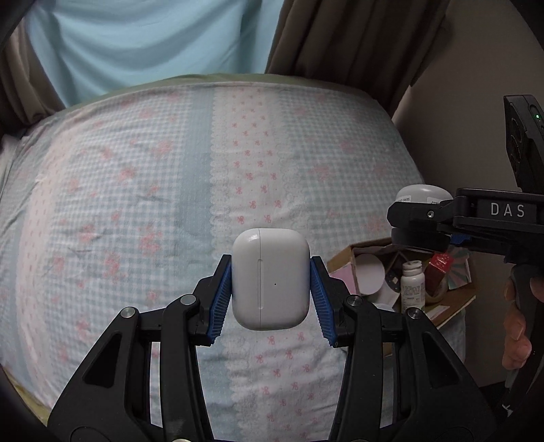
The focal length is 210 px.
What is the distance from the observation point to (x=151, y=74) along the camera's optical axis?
0.68 m

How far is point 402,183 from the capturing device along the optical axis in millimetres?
476

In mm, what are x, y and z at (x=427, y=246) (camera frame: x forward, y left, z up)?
(122, -115, -29)

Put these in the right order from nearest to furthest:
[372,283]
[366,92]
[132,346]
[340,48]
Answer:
[132,346]
[372,283]
[340,48]
[366,92]

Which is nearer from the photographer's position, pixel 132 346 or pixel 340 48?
pixel 132 346

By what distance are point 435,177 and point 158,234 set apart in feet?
2.91

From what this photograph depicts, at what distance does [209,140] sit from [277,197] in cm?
20.5

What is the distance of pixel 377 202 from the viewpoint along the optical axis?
0.43 m

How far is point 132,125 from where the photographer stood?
0.44 metres

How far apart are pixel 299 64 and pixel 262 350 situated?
0.84m

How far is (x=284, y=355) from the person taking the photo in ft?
0.91

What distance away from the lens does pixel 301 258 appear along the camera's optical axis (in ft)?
0.35

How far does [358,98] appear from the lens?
0.62 metres

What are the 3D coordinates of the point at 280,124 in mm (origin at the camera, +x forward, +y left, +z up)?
(500, -20, 211)

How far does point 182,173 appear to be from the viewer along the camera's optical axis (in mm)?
397

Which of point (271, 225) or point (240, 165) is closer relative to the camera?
point (271, 225)

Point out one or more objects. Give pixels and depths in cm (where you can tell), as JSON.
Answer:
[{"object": "cardboard box", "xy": [456, 299]}, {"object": "checked floral sheet", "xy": [136, 204], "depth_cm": 35.4}, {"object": "white earbud case", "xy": [270, 279], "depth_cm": 10.0}, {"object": "jar", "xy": [422, 196], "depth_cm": 12.8}]

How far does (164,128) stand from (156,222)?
253mm
